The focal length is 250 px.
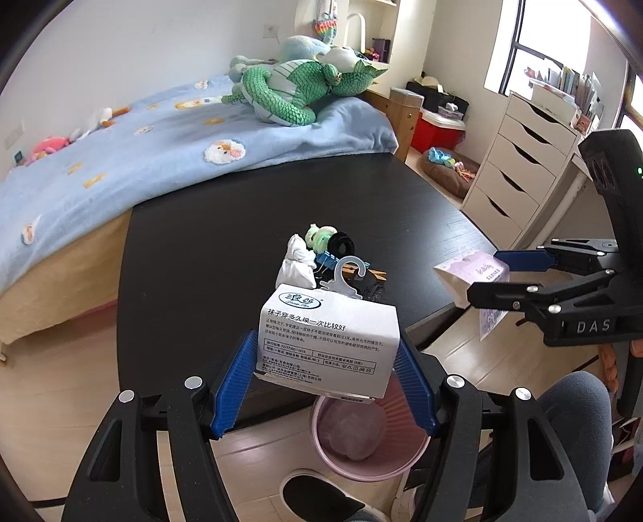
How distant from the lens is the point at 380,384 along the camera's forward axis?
0.349ft

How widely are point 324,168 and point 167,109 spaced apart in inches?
33.94

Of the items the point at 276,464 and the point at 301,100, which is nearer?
the point at 276,464

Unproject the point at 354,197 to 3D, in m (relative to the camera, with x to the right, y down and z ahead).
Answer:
(0.050, -0.128, 0.407)

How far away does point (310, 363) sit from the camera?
108mm

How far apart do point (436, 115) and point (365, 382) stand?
1727 millimetres

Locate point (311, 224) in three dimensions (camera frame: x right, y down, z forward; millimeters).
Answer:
(-19, -70, 355)

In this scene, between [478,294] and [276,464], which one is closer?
[478,294]

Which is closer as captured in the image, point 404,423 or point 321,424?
point 404,423

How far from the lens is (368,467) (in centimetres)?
37.0

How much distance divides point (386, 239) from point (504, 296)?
239 millimetres

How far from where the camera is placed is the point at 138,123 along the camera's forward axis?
2.115 feet

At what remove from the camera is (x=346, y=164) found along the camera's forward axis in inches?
19.07

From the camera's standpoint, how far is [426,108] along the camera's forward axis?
1.301 m

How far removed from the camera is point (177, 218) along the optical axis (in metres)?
0.343

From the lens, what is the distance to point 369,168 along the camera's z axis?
48.0cm

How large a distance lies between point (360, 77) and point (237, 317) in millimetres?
621

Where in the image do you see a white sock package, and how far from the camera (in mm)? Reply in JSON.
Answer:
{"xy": [328, 341], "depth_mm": 105}
